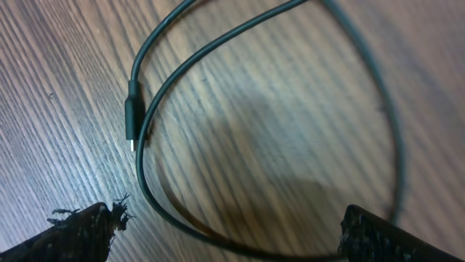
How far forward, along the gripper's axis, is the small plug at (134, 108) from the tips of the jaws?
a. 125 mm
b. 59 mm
b

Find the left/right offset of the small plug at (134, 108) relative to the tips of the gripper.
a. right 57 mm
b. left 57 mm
b

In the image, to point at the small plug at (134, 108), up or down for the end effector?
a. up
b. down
a

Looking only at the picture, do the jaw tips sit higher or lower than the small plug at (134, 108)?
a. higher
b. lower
b

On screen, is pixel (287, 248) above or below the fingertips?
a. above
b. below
b

